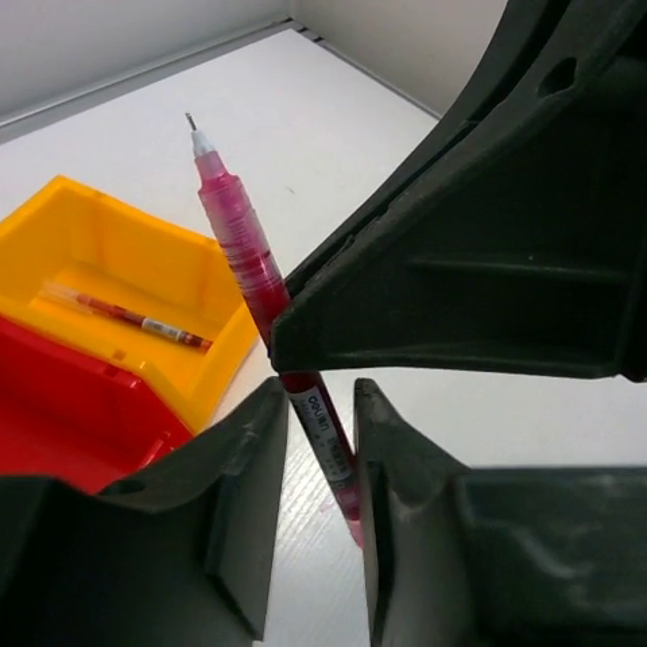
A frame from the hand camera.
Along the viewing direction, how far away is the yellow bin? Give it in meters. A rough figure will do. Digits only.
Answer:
0.40
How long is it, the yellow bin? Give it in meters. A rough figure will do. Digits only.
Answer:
0.18
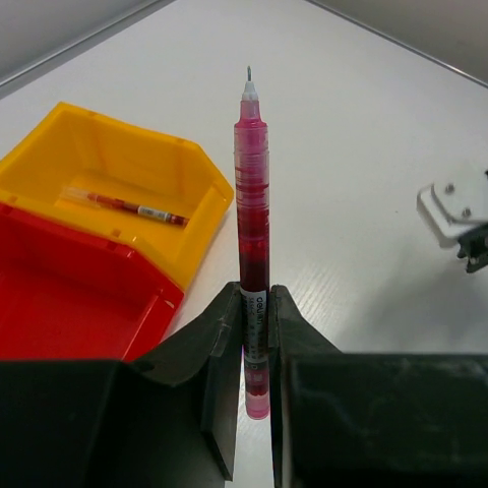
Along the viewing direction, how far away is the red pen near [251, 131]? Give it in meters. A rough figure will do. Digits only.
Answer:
0.11
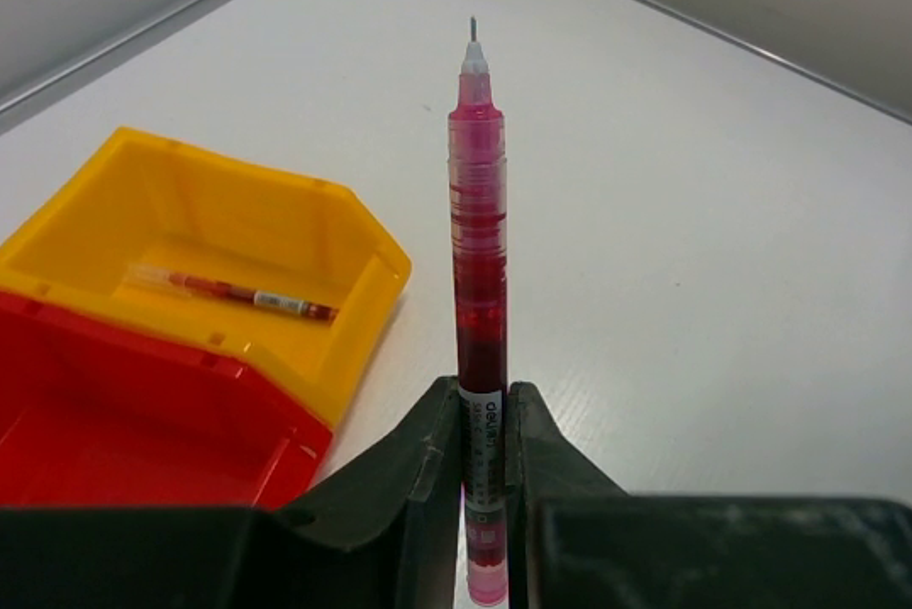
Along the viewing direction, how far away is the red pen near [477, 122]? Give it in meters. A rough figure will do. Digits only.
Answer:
0.10
